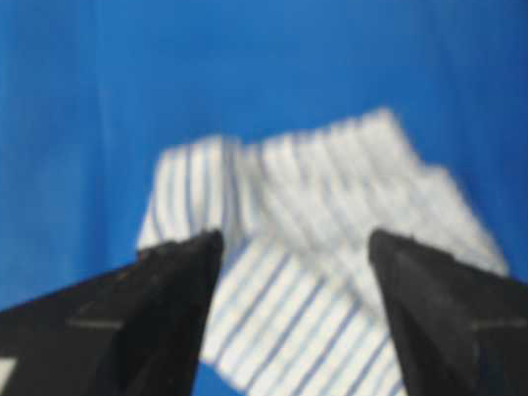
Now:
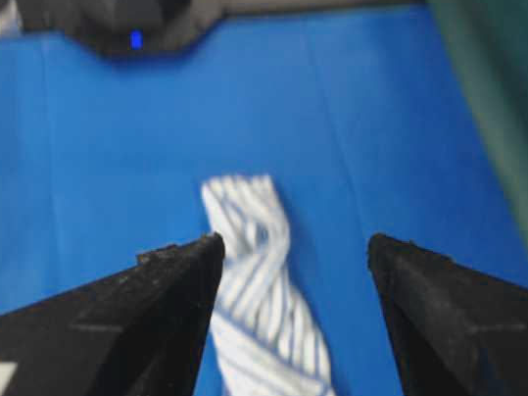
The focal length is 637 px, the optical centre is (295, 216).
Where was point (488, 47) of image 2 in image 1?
out of view
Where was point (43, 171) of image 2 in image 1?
[92, 61]
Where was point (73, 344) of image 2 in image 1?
on the gripper
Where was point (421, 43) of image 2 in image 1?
out of view
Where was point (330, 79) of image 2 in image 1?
out of view
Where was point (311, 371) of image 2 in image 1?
hidden
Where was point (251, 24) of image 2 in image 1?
out of view
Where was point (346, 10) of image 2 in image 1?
out of view
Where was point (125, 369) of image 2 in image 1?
on the gripper
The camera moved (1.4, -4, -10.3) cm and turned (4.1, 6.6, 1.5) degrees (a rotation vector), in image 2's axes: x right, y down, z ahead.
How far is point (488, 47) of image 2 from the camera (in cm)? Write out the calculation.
Match in image 1: out of view, so can't triangulate
Depth ~ 61.3 cm
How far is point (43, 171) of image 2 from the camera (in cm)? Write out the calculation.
Match in image 1: (92, 61)
Lens distortion: small
Corrected for the turn = (92, 61) rotated by (-4.1, -6.6, -1.5) degrees = (8, 109)
Shift in y = 109 - 171 = -62 px
Pixels from centre = 109 - 216 = -107 px
Depth = (focal length * move down - pixels from centre * move ahead) / shift = (637 * (-4) - (-107) * (-10.3)) / (-62) = (-2548 - 1102.1) / (-62) = -3650.1 / (-62) = 58.9 cm
